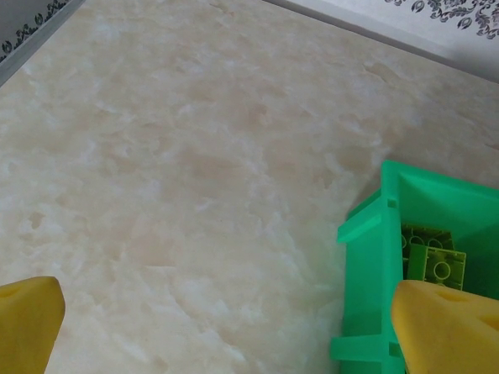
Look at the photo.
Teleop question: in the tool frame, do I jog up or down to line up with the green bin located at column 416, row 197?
Down.
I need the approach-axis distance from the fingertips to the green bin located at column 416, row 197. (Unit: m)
Approx. 0.148 m.
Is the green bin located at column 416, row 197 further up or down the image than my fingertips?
Up.
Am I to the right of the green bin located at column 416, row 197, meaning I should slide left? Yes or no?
No.
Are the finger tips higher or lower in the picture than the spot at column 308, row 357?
Higher.
